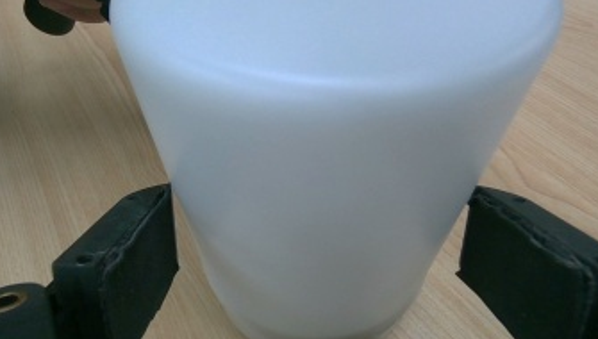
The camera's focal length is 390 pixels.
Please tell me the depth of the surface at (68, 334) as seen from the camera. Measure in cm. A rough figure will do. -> 6 cm
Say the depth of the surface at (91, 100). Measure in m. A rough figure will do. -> 0.24 m
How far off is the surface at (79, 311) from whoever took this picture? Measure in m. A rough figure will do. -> 0.06 m
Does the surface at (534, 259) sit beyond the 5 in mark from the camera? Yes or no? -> no
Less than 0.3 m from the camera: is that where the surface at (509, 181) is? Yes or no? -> yes
